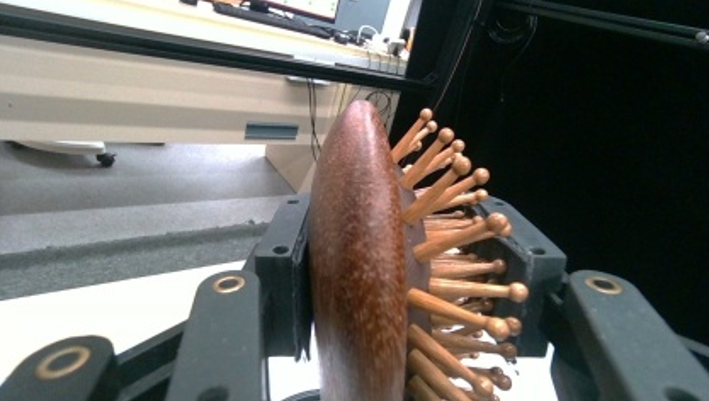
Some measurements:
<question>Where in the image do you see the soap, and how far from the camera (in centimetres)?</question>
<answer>not in this picture</answer>
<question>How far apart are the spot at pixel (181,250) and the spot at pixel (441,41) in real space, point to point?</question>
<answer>114.9 centimeters</answer>
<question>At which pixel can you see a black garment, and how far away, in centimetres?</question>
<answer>no black garment in this image</answer>
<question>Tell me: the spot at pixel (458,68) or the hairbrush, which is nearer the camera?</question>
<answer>the hairbrush</answer>
